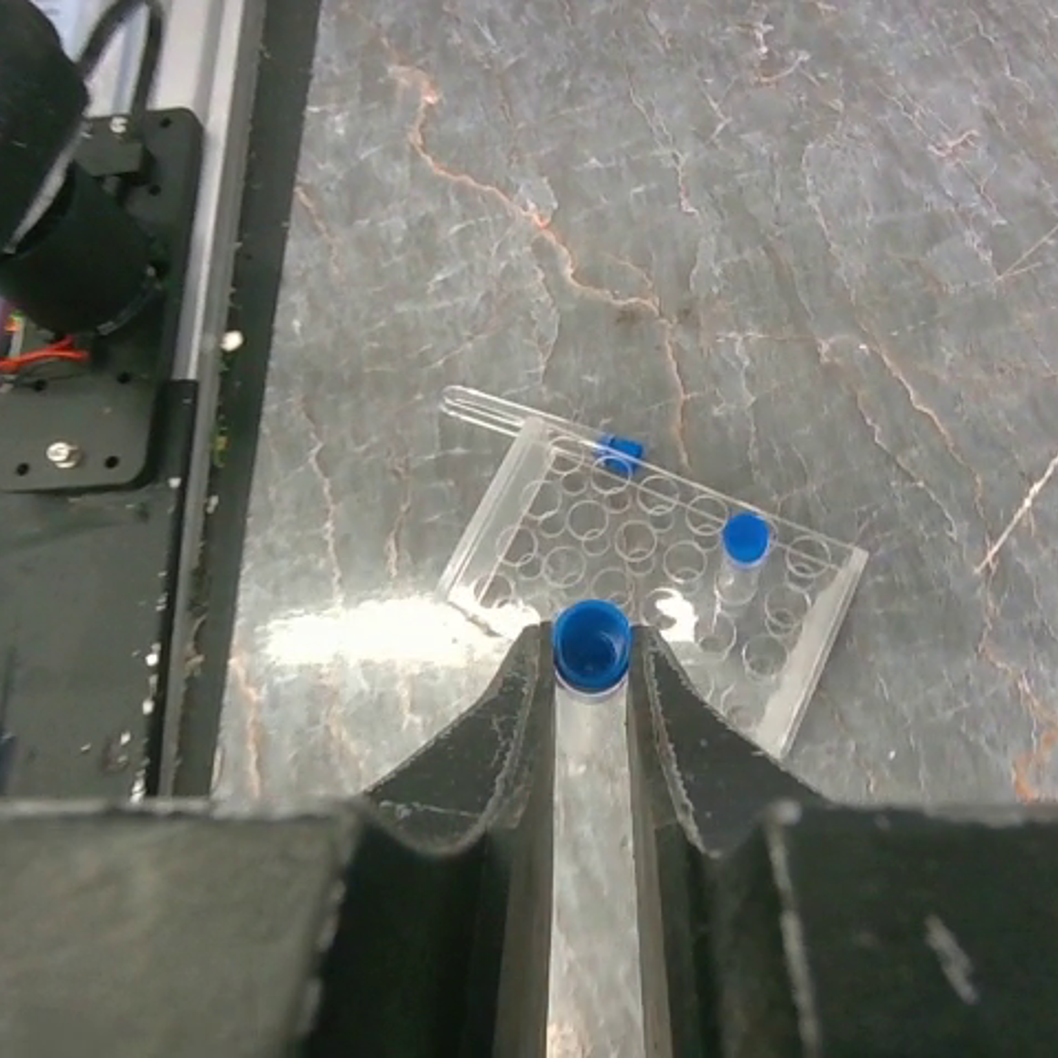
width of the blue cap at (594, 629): 0.5 in
